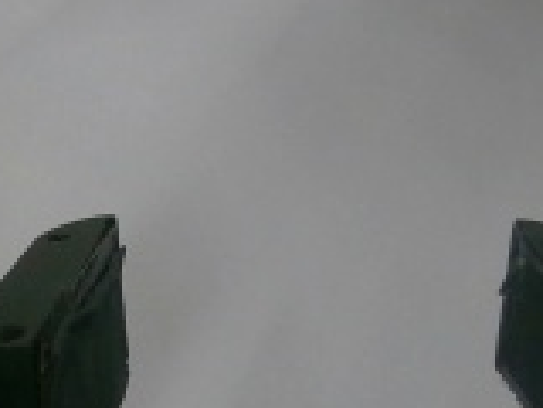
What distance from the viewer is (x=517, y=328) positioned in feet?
0.353

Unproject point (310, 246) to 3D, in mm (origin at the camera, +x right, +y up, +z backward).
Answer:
(12, -13, -219)

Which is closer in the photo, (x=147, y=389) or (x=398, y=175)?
(x=147, y=389)

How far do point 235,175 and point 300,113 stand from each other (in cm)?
3.3

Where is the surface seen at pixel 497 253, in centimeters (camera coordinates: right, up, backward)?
(7.2, -1.6, -23.5)

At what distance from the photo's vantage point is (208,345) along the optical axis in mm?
196

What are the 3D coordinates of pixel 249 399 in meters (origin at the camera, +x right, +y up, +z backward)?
(-0.006, -0.052, -0.192)

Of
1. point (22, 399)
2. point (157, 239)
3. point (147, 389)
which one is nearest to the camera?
point (22, 399)

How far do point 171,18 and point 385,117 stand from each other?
77 mm

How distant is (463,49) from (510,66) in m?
0.019

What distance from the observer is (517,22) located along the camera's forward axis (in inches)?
11.35

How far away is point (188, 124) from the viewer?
22.8 centimetres

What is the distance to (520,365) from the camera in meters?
0.106

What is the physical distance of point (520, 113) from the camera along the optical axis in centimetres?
26.7

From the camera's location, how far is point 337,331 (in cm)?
20.8

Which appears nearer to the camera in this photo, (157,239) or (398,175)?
(157,239)

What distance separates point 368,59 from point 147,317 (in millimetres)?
121

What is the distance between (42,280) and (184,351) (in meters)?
0.109

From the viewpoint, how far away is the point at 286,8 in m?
0.260

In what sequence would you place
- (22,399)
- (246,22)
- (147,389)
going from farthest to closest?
1. (246,22)
2. (147,389)
3. (22,399)

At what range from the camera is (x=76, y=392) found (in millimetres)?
84

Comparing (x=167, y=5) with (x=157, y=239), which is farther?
(x=167, y=5)

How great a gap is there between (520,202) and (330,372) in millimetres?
94
